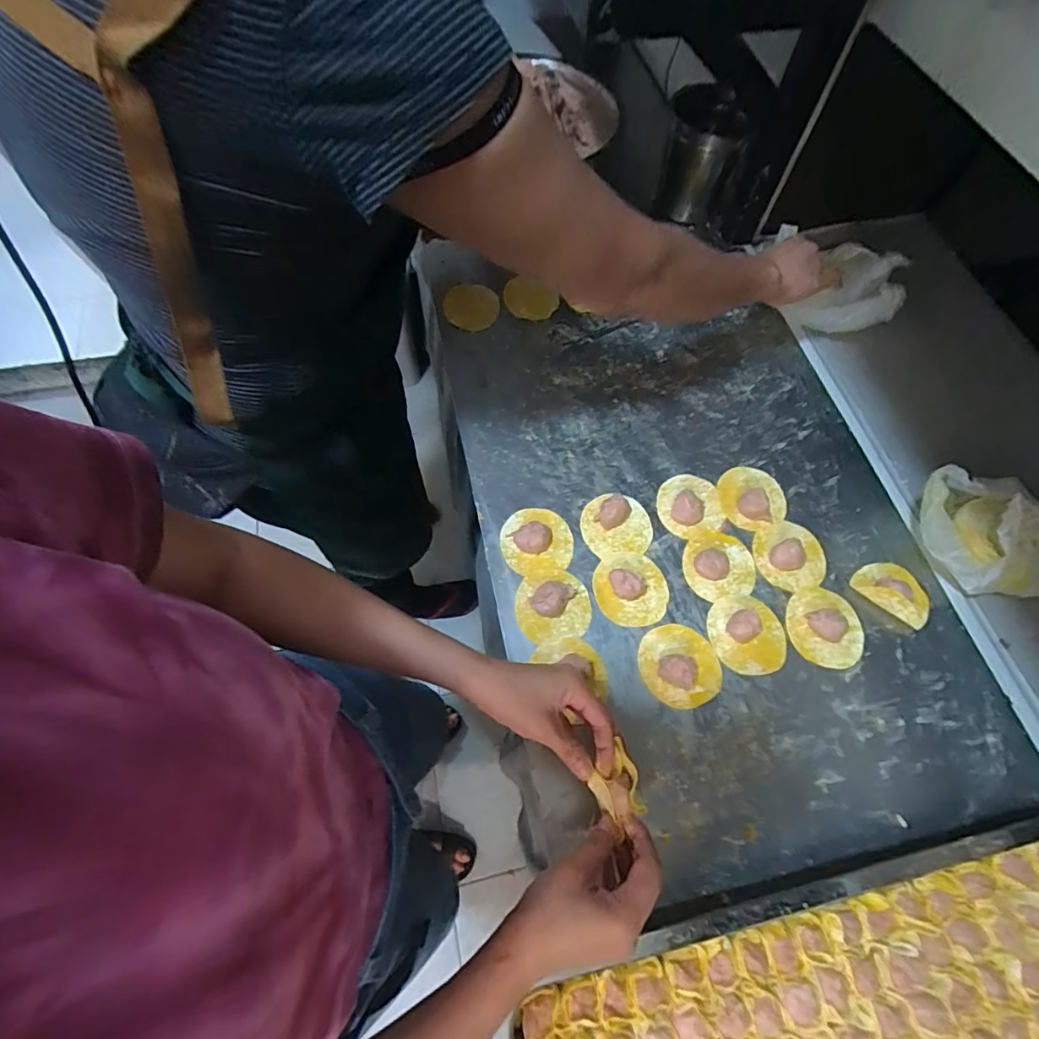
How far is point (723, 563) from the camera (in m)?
0.549
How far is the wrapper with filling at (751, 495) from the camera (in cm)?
59.3
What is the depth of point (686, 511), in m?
0.576
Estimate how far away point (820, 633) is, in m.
0.520
